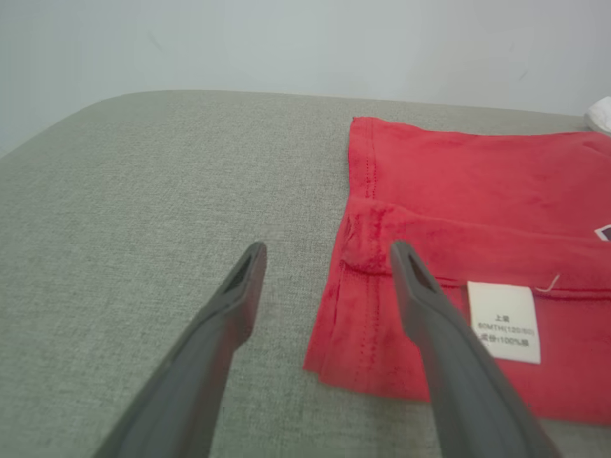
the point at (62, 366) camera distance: 12.9 centimetres
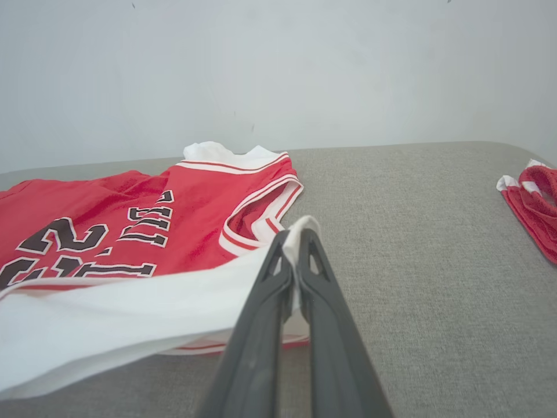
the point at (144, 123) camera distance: 69.2 centimetres
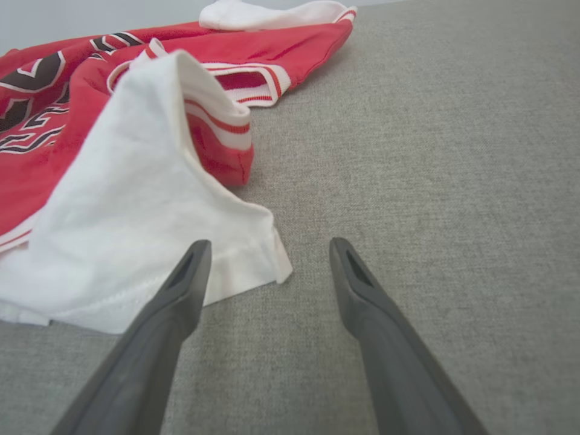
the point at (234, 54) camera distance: 20.4 centimetres
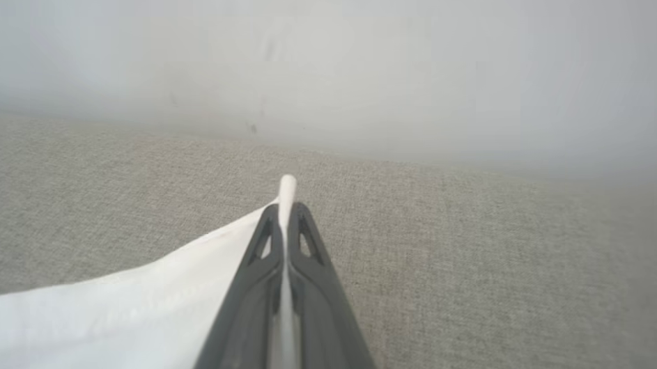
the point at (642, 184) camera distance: 33.3 centimetres
